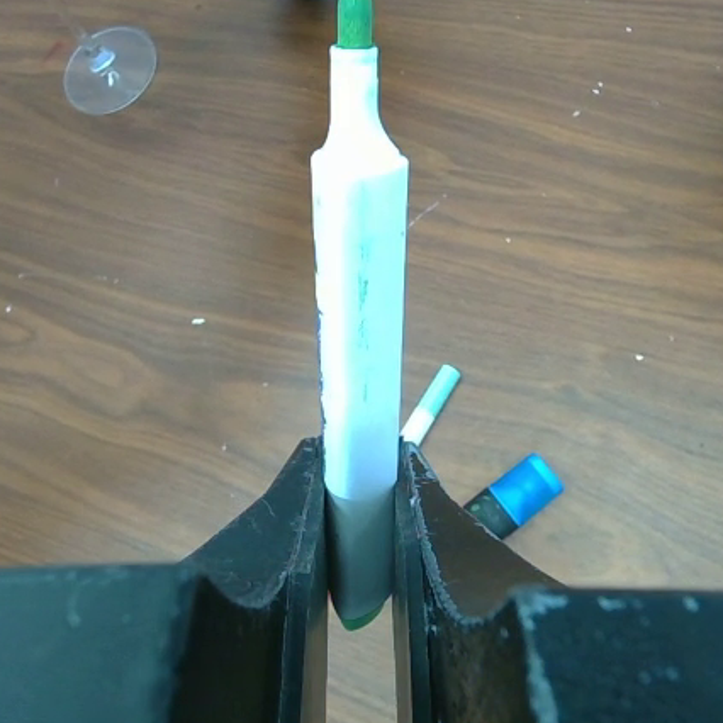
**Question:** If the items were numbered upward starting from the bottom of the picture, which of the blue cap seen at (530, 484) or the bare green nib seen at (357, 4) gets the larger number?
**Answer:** The bare green nib

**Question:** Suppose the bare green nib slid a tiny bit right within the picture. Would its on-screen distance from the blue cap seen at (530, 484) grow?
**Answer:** No

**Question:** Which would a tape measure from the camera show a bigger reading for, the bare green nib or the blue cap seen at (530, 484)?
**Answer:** The blue cap

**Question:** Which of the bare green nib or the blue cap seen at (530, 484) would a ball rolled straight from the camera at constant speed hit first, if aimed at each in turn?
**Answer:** The bare green nib

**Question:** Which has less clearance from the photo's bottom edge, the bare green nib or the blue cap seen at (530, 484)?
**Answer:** The blue cap

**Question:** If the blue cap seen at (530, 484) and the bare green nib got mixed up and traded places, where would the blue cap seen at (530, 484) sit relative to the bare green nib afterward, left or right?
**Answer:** Left

